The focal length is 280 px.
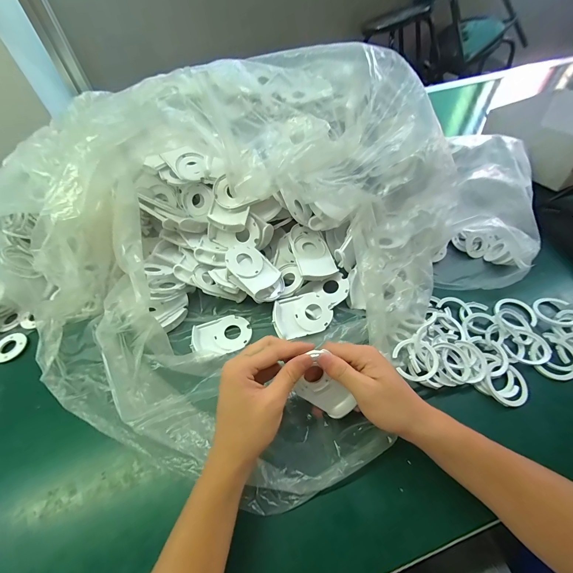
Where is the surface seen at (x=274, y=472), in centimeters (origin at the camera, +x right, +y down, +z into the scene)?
(-1.2, 19.0, 29.1)

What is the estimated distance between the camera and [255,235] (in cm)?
42.9

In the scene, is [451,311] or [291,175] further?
[451,311]

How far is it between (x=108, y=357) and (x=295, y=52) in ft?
1.807

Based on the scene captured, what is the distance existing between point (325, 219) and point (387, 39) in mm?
1478

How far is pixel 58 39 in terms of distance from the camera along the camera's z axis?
0.586 meters

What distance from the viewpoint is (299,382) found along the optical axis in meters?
0.297

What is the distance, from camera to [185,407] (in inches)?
13.18

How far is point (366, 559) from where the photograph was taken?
0.264m

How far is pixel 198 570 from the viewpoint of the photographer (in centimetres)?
20.6

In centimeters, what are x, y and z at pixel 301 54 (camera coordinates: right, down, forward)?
(2.6, -39.1, 47.8)

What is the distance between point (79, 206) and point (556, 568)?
0.579 metres

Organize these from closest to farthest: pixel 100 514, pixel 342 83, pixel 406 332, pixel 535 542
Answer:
pixel 535 542 < pixel 100 514 < pixel 406 332 < pixel 342 83

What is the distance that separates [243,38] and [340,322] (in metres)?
2.384

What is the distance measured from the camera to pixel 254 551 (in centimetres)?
26.8

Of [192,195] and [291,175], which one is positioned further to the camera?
[192,195]

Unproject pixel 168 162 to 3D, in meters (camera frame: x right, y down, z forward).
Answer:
(-0.184, -0.193, 0.443)

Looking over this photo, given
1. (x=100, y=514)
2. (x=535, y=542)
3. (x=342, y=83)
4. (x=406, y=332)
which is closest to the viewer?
(x=535, y=542)

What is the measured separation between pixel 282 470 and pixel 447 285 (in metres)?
0.352

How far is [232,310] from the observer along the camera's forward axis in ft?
1.399

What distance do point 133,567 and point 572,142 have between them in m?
0.878

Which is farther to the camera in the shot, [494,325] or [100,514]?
[494,325]

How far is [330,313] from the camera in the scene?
39.7 centimetres
